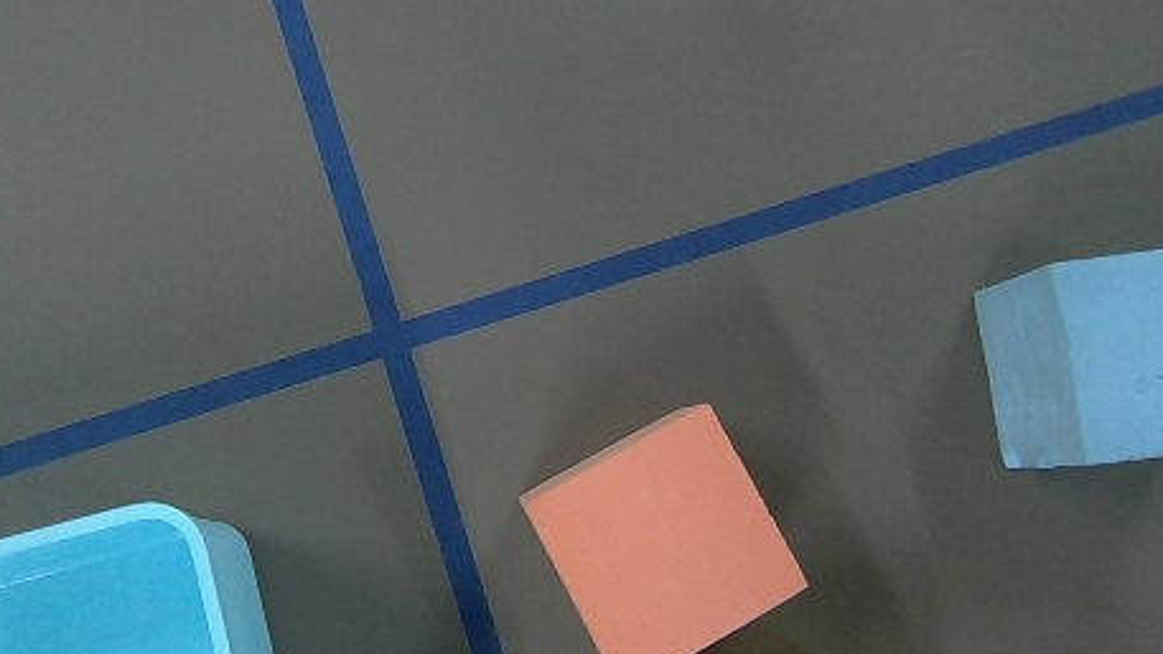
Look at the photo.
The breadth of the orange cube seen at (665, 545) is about 6.1 centimeters.
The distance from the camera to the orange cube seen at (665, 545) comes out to 34.1 centimeters.
